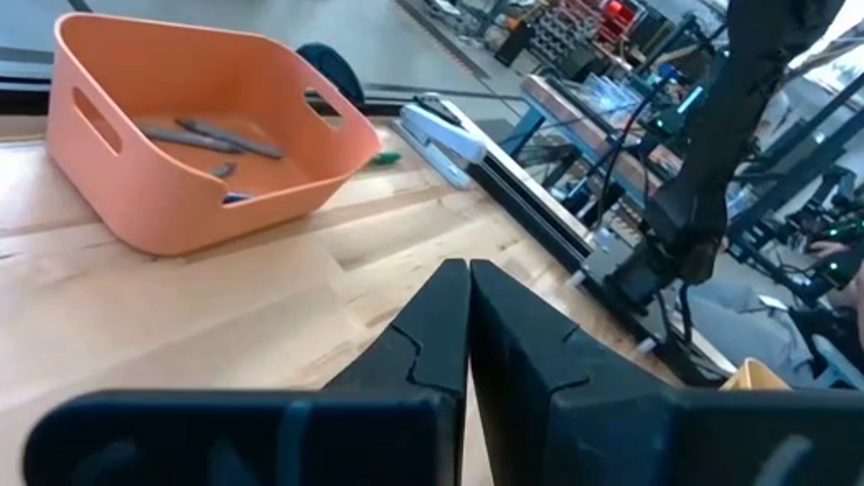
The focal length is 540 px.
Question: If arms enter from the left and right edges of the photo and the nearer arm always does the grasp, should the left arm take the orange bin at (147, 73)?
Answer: yes

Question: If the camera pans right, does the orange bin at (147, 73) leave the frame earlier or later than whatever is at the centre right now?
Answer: earlier

